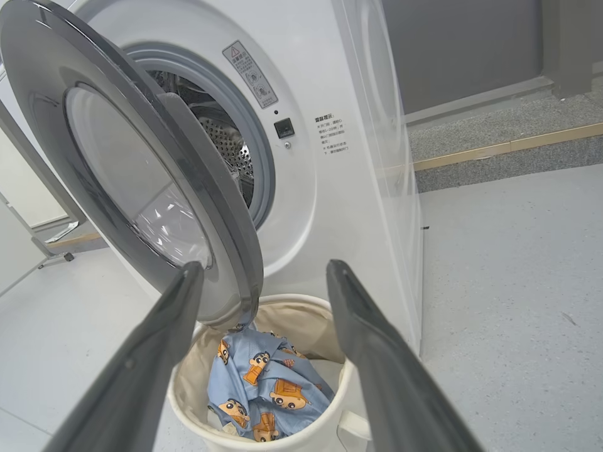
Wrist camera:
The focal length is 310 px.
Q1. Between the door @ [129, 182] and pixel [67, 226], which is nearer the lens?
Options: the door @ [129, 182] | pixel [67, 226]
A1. the door @ [129, 182]

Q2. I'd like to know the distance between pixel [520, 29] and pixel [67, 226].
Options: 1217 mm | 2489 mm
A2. 2489 mm

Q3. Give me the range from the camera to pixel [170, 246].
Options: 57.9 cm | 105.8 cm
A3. 57.9 cm

